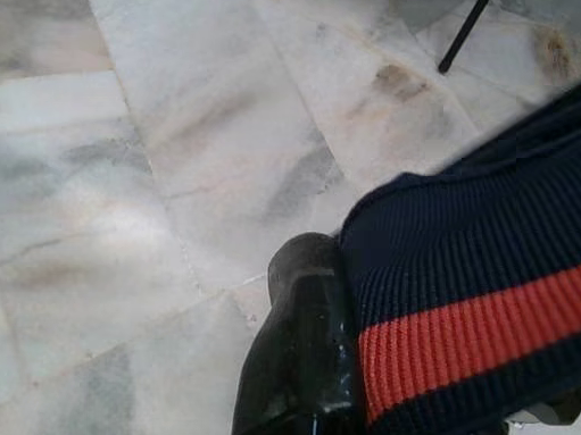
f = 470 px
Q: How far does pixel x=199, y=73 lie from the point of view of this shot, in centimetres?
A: 93.0 cm
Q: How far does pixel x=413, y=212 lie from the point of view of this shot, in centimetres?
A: 7.8 cm
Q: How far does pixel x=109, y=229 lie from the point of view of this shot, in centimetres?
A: 78.2 cm
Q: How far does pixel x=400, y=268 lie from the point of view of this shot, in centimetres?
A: 6.8 cm
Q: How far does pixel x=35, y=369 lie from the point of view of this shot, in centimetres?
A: 68.3 cm
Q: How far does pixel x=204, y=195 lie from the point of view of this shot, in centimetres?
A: 82.8 cm
